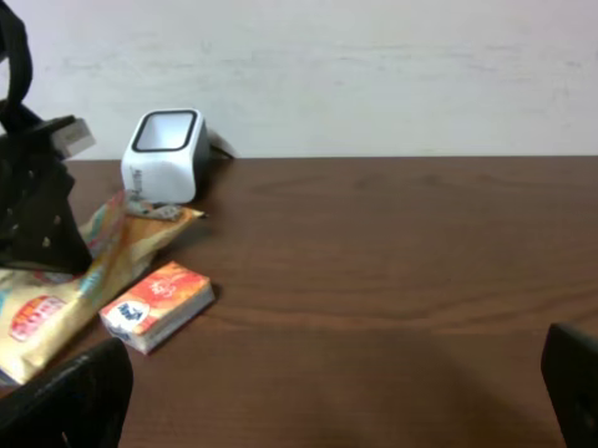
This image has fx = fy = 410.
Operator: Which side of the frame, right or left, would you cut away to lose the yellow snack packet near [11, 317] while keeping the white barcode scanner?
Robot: left
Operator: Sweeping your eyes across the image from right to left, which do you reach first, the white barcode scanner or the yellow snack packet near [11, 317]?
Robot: the white barcode scanner
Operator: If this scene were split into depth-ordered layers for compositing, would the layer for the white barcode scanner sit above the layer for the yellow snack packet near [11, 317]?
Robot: no
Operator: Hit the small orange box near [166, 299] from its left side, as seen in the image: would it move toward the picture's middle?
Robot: yes
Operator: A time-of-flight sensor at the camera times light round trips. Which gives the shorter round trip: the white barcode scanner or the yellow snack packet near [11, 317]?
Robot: the yellow snack packet
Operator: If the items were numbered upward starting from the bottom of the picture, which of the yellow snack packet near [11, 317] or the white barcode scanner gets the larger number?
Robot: the white barcode scanner
